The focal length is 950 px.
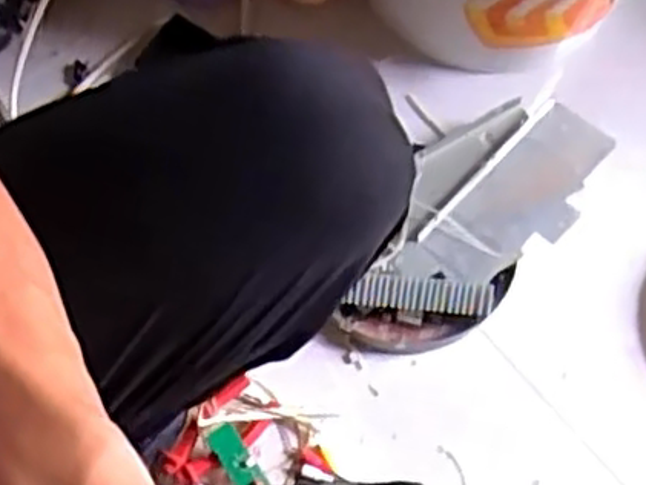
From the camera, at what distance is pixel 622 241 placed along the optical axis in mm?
928

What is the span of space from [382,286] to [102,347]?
502 mm

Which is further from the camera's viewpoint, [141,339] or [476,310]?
[476,310]

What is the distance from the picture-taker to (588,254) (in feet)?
3.013

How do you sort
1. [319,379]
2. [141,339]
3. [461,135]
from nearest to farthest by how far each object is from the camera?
[141,339], [319,379], [461,135]

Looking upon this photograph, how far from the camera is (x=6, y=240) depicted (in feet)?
1.172

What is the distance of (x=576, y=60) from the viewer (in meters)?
1.101

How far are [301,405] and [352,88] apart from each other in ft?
1.550

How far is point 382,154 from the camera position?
16.55 inches

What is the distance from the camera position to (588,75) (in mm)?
1099

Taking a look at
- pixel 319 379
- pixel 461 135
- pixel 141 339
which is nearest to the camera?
pixel 141 339

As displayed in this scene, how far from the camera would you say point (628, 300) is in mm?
918

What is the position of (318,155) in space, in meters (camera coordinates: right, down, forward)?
(-0.003, -0.037, 0.420)

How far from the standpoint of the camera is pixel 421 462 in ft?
2.784

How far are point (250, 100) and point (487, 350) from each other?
523 mm

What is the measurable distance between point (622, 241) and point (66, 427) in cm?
70.9

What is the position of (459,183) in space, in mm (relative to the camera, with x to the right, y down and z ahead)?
(124, -53, 936)

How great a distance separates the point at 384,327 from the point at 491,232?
0.133 metres

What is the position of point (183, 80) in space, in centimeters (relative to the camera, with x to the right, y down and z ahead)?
(-6.4, -7.3, 43.8)

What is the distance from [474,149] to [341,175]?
21.99 inches

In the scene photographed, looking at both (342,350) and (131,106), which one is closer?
(131,106)

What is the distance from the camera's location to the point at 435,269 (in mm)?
903

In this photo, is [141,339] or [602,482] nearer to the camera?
[141,339]
